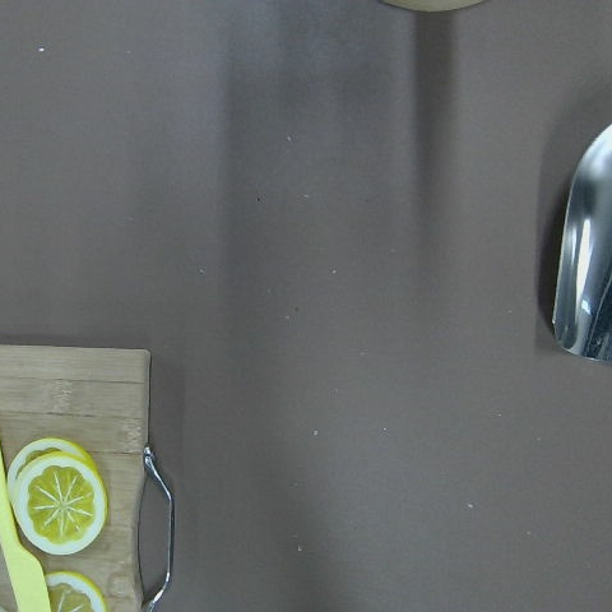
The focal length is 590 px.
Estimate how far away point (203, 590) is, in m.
0.380
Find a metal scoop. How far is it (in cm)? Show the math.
Pixel: (592, 318)
Edge pixels: (592, 142), (592, 358)
Span in the image = 358 − 142 = 216 px
True span ≈ 12.5 cm
Distance = focal length × true span / span in the image = 590 × 12.5 / 216 = 34.1 cm
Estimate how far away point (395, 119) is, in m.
0.378
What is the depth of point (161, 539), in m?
0.384
